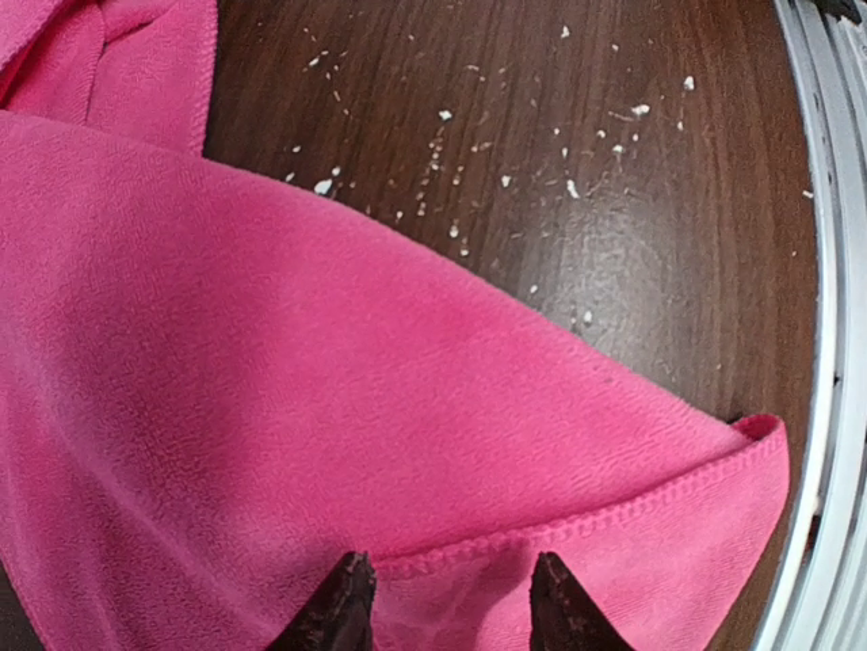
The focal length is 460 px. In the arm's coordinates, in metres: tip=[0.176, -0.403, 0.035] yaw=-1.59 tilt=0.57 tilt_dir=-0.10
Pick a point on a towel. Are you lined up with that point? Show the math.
Towel: pixel (258, 387)
Where the gripper would land: (448, 567)
Error right in the picture ≈ -0.046 m
Error up in the picture ≈ 0.042 m
Picture right, in the arm's axes = (cos(yaw), sin(yaw)) = (cos(-1.59), sin(-1.59)) = (-0.019, -1.000)
Picture up, in the arm's axes = (-sin(yaw), cos(yaw)) = (1.000, -0.019)
Move = error right × picture right + error up × picture up = -0.046 × (-0.019, -1.000) + 0.042 × (1.000, -0.019) = (0.043, 0.045) m
New position = tip + move = (0.176, -0.403) + (0.043, 0.045) = (0.219, -0.358) m
Distance to move = √(0.043² + 0.045²) = 0.062 m
Lined up (within 0.02 m)? 0.062 ≥ 0.02, so no
